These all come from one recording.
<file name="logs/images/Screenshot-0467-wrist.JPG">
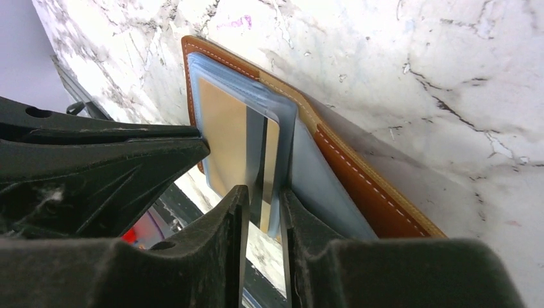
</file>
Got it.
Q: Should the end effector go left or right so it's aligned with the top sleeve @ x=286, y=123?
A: Right, judging by the image.
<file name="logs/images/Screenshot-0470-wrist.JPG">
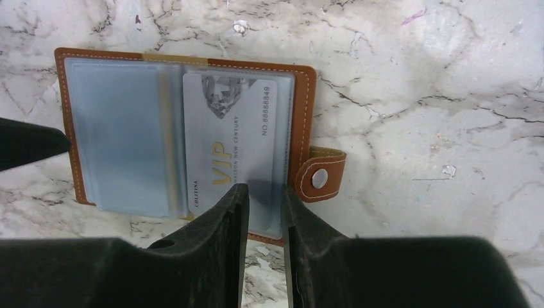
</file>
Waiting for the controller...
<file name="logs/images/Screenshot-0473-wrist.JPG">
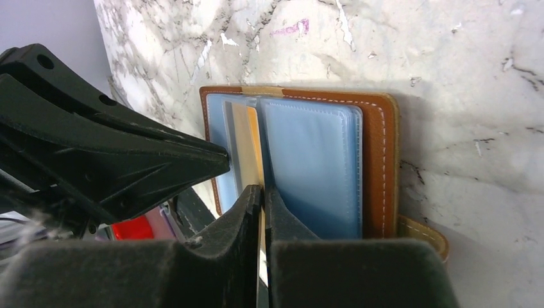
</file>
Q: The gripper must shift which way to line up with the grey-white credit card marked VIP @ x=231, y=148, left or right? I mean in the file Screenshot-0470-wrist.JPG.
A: Easy: left.
